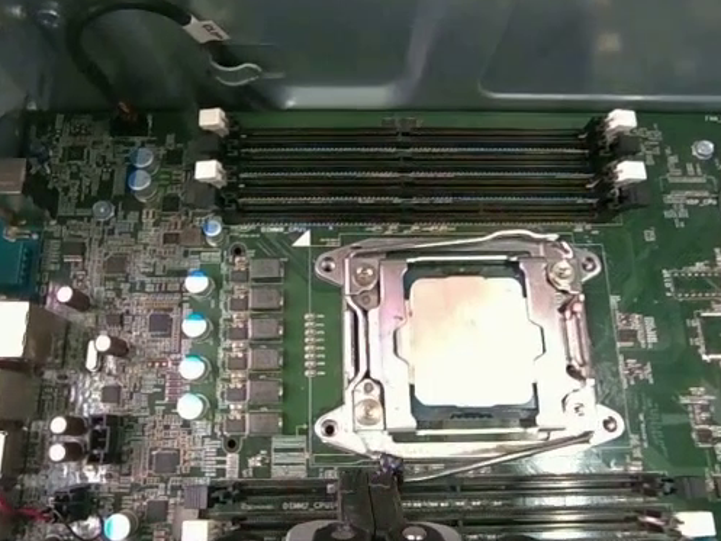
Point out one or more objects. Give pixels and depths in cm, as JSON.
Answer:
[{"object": "cpu", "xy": [473, 343], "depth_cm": 19.6}]

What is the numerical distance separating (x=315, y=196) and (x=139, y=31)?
0.264ft

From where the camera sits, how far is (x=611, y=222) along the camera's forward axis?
22.1cm

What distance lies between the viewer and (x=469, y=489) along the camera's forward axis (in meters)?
0.188

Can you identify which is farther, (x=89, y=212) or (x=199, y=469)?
(x=89, y=212)

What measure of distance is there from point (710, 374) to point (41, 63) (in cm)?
24.6

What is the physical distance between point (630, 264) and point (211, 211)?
15.4 centimetres

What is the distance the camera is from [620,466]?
19.6 cm

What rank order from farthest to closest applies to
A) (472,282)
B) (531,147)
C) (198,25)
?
(531,147), (472,282), (198,25)

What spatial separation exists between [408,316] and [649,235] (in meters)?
0.099

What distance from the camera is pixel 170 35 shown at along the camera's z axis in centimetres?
18.2

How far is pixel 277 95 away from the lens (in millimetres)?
221

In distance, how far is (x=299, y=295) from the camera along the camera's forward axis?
0.205 m

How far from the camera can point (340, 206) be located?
21.1cm

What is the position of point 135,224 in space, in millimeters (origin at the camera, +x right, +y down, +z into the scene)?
(-83, -17, 207)

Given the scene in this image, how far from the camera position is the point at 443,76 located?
21.2cm

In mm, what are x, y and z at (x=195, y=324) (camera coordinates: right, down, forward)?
(-56, 18, 190)

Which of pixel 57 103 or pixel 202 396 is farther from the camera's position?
pixel 57 103
